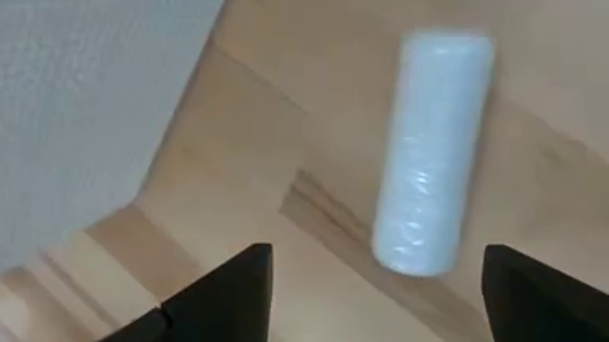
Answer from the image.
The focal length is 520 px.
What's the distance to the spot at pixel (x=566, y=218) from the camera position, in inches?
approximately 6.3 inches
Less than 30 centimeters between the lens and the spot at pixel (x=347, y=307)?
yes
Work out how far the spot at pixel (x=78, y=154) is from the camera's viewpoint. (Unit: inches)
approximately 7.3 inches
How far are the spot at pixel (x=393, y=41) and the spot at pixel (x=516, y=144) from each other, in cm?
approximately 5.2 centimeters
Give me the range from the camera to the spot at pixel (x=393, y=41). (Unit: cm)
approximately 17.2 centimeters
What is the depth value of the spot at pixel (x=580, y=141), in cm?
approximately 15.2 centimeters
